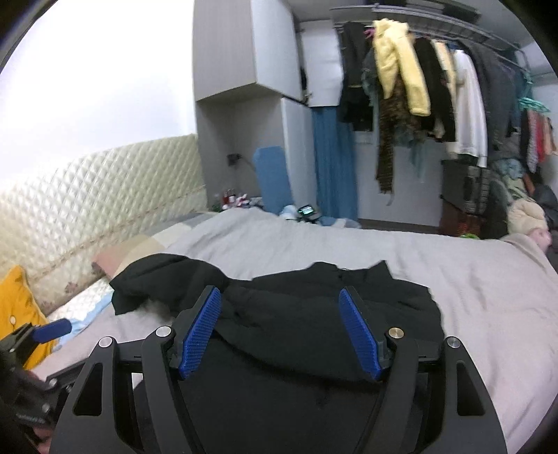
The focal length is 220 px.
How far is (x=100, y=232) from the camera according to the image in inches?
27.48

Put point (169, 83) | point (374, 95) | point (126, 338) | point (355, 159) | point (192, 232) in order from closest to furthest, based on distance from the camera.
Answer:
1. point (126, 338)
2. point (192, 232)
3. point (169, 83)
4. point (374, 95)
5. point (355, 159)

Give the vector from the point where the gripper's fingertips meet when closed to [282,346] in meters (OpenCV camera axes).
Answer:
(0.007, 0.144, 0.179)

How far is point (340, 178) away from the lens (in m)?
2.077

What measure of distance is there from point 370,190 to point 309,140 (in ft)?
2.792

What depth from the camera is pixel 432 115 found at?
855mm

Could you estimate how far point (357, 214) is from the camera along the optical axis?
2290mm

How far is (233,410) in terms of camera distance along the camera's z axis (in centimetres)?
23.4

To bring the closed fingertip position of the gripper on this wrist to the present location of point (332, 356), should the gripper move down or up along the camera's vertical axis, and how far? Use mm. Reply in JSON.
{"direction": "down", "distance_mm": 146}

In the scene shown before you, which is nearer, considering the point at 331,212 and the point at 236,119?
the point at 236,119

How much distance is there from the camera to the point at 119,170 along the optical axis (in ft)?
2.483

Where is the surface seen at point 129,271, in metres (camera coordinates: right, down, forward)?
(-0.378, 0.097, 0.449)

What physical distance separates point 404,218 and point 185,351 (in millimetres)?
2508

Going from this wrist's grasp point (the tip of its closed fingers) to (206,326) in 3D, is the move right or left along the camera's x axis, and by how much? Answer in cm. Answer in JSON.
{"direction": "left", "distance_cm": 3.4}

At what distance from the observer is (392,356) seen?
0.196ft

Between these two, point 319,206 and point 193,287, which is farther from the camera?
point 319,206

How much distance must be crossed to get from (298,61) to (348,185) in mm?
1335

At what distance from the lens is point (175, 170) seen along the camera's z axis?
1063 millimetres

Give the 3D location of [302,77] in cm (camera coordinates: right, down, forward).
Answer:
(23.6, -149.3, 164.3)

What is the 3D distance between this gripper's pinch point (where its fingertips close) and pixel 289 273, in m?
0.446

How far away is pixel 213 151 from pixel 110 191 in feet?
2.669

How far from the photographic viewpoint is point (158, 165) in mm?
956

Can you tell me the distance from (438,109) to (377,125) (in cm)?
56.3

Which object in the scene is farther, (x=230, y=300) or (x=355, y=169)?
(x=355, y=169)

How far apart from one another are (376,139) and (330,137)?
0.678m

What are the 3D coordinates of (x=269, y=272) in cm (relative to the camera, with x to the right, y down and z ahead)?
(-2.4, 12.0, 64.9)

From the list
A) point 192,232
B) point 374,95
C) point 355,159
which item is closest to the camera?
point 192,232
